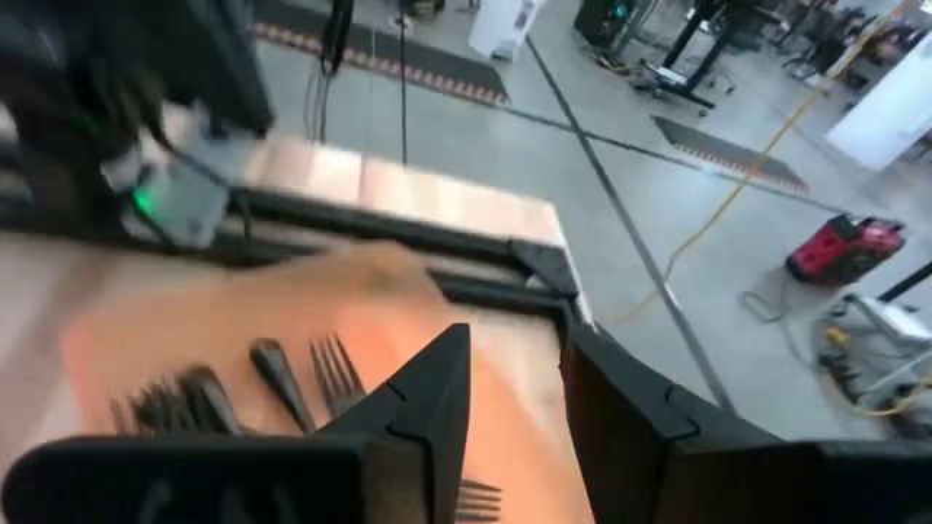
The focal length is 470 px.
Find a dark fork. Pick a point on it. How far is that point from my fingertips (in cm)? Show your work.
Where the fingertips would meet: pixel (515, 344), depth ≈ 10.9 cm
Dark fork: pixel (335, 370), depth ≈ 31.5 cm
Forward = object depth - fingertip depth = 31.5 - 10.9 = 20.6 cm
Right of the fingertips ≈ -10.1 cm
Down from the fingertips ≈ 5.3 cm
Total distance = sqrt(forward^2 + right^2 + down^2) = sqrt(20.6^2 + (-10.1)^2 + 5.3^2) = 23.5 cm
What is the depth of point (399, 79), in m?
2.639
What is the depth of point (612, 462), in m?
0.075
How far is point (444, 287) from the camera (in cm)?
38.6
